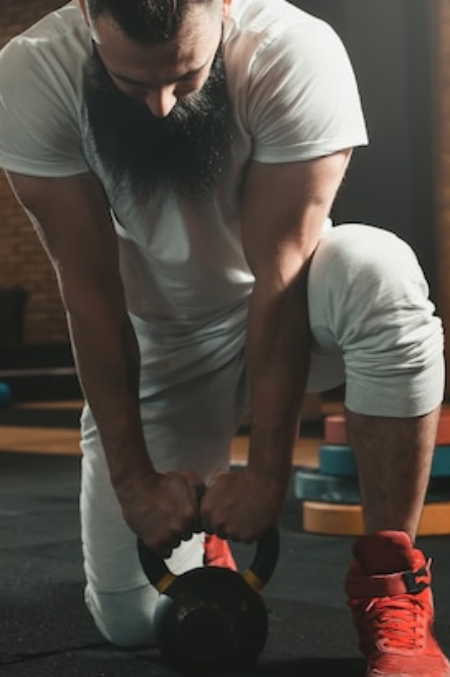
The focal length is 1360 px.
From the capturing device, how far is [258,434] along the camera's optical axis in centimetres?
173

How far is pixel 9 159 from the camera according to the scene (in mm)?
1767

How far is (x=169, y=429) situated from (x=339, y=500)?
1.13 meters

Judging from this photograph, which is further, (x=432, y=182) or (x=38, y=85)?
(x=432, y=182)

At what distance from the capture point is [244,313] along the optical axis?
199 cm

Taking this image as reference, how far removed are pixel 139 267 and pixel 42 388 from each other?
648 centimetres

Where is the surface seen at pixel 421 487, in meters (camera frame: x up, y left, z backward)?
(-0.19, -0.25, -1.73)

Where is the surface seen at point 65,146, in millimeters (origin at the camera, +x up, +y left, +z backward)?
(252, 210, -1774)

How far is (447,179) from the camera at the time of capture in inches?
305

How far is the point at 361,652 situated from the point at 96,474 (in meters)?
0.47

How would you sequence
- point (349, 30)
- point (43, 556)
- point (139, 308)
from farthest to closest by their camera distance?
1. point (349, 30)
2. point (43, 556)
3. point (139, 308)

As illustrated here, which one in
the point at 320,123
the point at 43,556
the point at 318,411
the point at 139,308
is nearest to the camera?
the point at 320,123

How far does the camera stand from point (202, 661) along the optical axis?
5.93 ft

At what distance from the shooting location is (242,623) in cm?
179

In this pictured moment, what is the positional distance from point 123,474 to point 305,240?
0.39 meters

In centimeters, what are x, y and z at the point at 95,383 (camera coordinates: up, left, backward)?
(-6, 18, -184)

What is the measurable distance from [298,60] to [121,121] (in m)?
0.24

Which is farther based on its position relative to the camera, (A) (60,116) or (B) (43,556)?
(B) (43,556)

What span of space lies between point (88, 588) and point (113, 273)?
0.52 m

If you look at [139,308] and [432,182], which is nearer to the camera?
[139,308]

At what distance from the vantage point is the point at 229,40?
176 cm

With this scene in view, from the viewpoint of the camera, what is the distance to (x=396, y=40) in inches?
302

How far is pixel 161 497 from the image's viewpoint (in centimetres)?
173
